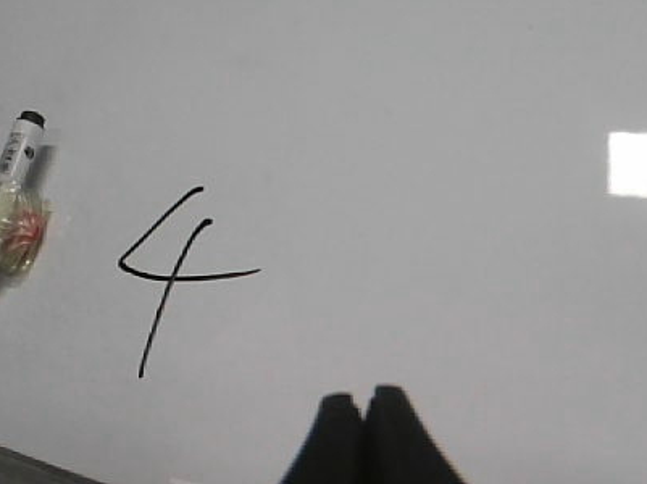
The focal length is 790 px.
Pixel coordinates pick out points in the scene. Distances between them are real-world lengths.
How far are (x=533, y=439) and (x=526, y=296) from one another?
5.8 cm

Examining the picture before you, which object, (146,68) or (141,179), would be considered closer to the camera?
(141,179)

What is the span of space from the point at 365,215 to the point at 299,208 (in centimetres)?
3.7

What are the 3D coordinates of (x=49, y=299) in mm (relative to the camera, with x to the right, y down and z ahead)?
(-148, 31, 438)

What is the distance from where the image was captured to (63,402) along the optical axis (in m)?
0.404

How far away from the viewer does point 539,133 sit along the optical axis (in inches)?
13.65

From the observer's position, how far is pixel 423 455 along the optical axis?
92 mm

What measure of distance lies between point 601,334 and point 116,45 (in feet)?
1.131

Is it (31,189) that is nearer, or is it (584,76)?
(584,76)

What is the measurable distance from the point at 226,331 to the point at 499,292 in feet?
0.434

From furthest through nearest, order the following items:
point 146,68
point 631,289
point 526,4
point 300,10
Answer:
point 146,68 > point 300,10 > point 526,4 > point 631,289

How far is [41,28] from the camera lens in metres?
0.536

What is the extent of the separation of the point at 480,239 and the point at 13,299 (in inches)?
10.41

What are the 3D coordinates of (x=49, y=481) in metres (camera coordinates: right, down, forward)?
(-0.130, 0.114, 0.386)

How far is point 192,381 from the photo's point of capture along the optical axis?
376 mm

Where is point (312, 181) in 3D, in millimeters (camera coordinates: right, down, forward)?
(-6, -30, 393)

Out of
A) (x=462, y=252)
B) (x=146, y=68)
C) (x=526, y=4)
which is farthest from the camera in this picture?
(x=146, y=68)

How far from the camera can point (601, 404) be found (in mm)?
292

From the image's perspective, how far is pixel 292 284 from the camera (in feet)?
1.228

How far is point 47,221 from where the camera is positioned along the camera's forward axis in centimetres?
46.3

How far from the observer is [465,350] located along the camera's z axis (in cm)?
32.4

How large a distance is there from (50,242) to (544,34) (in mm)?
289
